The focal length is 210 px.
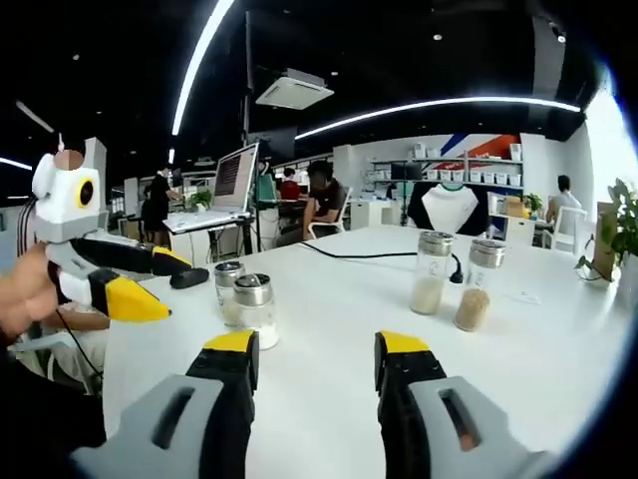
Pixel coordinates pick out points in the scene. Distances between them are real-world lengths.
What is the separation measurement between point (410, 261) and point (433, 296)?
0.870ft

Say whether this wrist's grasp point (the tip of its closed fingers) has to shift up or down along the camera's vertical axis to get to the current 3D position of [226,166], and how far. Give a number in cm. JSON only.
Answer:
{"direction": "up", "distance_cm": 36.7}

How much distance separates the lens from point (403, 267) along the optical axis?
0.494 metres

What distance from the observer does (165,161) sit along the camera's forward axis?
14.501 feet

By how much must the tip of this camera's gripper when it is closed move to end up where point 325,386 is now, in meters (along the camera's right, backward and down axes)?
(-0.002, -0.047, 0.095)

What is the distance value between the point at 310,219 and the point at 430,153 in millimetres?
4392

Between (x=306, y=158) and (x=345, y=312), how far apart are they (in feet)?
21.380

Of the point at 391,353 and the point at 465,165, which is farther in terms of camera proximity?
the point at 465,165

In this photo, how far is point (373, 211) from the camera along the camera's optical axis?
350.2 cm

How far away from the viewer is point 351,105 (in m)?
3.700

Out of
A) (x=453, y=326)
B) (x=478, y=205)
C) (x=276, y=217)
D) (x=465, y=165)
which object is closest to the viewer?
(x=453, y=326)

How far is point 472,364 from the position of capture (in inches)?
6.35

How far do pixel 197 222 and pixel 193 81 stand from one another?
288.7cm

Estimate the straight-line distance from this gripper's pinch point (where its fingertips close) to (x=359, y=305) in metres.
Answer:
0.225

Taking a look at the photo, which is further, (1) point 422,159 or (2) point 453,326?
(1) point 422,159

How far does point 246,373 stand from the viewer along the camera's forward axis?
6.4 cm

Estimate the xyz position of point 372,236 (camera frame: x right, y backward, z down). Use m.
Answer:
(0.241, -0.875, -0.012)

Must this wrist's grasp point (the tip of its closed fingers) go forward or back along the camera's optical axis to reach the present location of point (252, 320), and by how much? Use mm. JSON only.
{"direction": "forward", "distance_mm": 89}

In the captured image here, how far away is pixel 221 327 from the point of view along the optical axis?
27.1cm

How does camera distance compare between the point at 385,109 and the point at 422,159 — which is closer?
the point at 385,109

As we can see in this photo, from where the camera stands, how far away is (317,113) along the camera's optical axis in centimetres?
411.6

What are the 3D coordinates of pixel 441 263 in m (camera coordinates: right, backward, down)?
(0.180, -0.262, 0.036)

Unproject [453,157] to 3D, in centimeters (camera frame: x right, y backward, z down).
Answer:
(336.5, -406.7, -200.0)

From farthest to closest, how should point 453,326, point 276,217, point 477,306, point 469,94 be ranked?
point 469,94 → point 276,217 → point 453,326 → point 477,306

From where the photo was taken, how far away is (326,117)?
429.2 cm

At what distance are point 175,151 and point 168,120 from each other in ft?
5.158

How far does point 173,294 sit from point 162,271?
243mm
